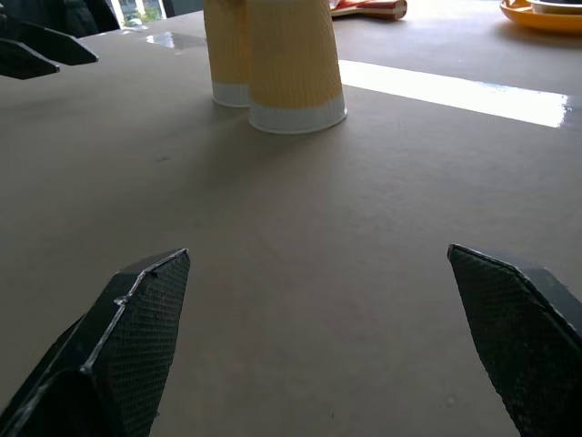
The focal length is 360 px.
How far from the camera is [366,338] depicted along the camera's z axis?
0.132 metres

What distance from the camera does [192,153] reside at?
0.260m

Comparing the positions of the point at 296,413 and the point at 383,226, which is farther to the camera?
the point at 383,226

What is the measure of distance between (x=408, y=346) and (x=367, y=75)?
0.292 metres

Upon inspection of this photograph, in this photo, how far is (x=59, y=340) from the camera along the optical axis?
6.2 cm

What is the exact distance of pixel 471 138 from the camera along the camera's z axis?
23.6 cm

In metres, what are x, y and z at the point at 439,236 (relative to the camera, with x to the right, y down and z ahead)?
(0.072, 0.008, 0.169)

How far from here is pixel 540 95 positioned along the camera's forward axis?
28.2 cm

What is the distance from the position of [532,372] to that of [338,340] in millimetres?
72

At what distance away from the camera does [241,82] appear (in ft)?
0.968

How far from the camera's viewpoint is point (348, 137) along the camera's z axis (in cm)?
26.0

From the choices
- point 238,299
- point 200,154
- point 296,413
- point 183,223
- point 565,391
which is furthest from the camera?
point 200,154

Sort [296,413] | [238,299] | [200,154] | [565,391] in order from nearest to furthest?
1. [565,391]
2. [296,413]
3. [238,299]
4. [200,154]

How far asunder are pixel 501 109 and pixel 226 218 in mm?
222

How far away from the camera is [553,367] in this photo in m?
0.063

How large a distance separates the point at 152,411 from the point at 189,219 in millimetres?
132

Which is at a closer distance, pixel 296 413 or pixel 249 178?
pixel 296 413

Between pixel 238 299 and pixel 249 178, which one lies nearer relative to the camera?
pixel 238 299

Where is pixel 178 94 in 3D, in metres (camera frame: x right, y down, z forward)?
(-0.108, -0.125, 0.362)

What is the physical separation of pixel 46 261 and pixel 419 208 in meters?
0.188

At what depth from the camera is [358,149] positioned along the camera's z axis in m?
0.244

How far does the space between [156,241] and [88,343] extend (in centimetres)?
12.7

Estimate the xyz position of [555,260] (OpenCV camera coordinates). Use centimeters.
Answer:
(11.2, 1.8, 14.9)
